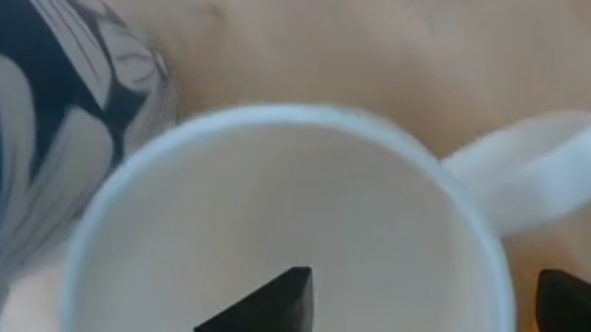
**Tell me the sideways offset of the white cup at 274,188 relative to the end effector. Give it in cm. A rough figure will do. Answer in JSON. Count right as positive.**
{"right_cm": -3}

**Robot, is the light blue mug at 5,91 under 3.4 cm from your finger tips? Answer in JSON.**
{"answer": false}

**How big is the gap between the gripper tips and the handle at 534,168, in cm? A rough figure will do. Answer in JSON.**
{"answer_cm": 3}

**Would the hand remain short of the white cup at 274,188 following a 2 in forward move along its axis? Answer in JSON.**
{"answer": false}

